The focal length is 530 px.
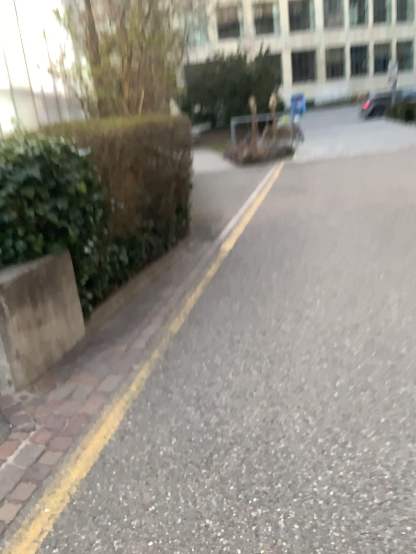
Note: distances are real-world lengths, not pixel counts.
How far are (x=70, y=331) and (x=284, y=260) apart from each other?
215 centimetres

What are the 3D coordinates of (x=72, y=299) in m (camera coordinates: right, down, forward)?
(-0.92, 0.15, 3.59)

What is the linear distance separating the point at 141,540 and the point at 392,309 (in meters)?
2.30

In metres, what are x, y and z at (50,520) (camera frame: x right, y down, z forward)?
(-0.61, 0.95, 2.03)

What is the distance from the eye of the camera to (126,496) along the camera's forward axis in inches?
83.1

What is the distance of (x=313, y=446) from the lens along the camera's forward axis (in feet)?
7.40

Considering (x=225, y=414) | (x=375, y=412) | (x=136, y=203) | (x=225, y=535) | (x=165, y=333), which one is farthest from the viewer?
(x=136, y=203)

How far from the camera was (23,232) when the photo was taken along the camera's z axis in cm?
327

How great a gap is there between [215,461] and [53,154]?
225 cm

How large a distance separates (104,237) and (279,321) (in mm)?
1509

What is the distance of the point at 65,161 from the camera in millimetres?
3515

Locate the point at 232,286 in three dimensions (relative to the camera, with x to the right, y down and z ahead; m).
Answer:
(0.20, 0.08, 4.40)

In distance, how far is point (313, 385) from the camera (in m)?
2.73

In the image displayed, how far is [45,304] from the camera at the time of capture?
3.34 meters

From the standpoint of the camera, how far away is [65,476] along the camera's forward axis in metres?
2.28

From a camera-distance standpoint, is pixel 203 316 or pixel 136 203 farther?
pixel 136 203

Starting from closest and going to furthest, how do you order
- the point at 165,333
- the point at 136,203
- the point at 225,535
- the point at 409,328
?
the point at 225,535 < the point at 409,328 < the point at 165,333 < the point at 136,203

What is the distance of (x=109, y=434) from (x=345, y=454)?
43.7 inches

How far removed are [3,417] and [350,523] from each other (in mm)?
1841

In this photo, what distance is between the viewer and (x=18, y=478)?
2289mm

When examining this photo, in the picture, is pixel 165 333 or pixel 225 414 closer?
pixel 225 414

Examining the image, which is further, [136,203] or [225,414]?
[136,203]

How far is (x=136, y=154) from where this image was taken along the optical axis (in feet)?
14.9
